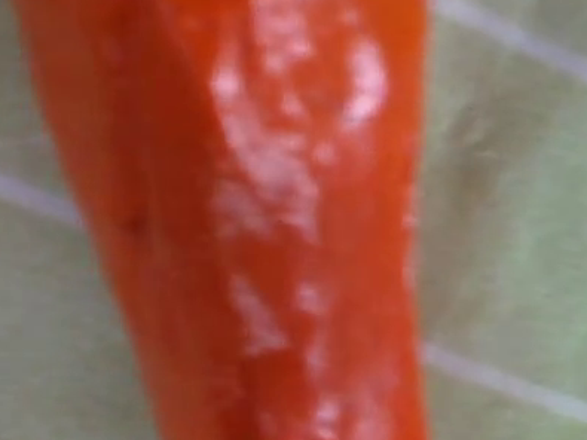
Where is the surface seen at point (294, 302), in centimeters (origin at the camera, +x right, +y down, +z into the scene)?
(0.0, 0.7, 12.2)

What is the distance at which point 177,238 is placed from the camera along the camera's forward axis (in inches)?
4.77

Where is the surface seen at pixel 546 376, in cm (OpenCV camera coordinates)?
(3.1, 1.9, 16.1)

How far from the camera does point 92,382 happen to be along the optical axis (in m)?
0.159

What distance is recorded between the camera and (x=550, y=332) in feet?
0.525

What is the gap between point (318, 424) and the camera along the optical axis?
128 mm

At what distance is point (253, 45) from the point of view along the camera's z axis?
0.112m

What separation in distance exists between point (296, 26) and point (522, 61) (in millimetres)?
49

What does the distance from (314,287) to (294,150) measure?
0.014 meters

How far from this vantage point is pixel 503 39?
15.4 cm

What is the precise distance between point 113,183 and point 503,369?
0.059 m

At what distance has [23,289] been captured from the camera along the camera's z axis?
0.157m

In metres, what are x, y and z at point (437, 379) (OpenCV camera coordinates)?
(0.017, 0.019, 0.161)

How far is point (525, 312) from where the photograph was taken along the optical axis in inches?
6.28

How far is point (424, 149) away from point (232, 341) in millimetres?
42

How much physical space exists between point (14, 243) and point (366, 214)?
50mm

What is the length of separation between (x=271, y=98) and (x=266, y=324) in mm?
22

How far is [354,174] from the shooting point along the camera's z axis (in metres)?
0.120
